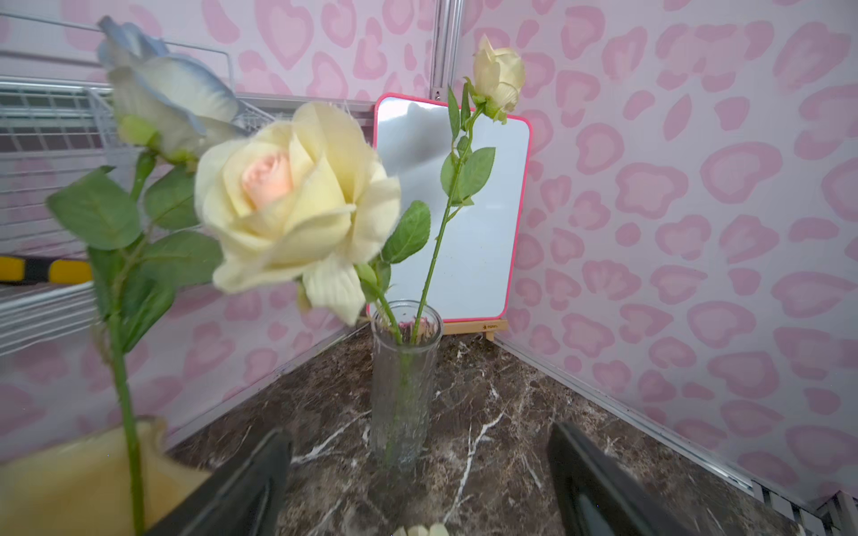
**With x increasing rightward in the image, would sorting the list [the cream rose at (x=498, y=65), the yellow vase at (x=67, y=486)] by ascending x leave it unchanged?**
No

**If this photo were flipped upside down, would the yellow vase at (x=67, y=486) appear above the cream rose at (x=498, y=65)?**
Yes

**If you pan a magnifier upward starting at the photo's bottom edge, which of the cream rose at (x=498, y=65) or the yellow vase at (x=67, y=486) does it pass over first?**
The yellow vase

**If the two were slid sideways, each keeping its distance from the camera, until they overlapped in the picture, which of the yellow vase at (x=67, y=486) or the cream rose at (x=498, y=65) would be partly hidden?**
The cream rose

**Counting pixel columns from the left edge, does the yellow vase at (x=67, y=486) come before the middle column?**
Yes

